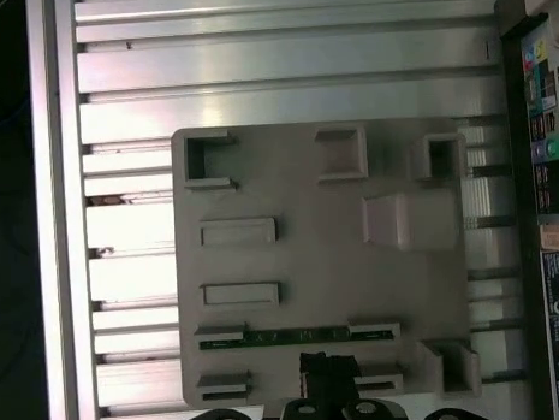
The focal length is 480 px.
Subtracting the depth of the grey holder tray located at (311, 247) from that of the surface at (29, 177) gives 81.5 centimetres.
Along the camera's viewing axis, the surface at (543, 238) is 33.8 centimetres out.
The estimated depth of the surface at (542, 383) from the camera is 34.7 centimetres.
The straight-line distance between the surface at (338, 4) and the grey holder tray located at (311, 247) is 19.0 centimetres.
